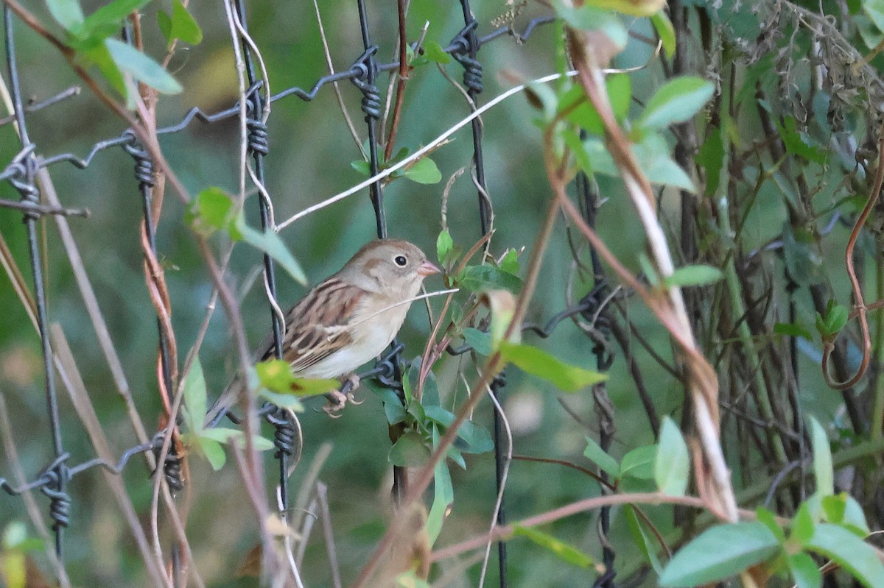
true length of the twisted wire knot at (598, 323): 4.0 cm
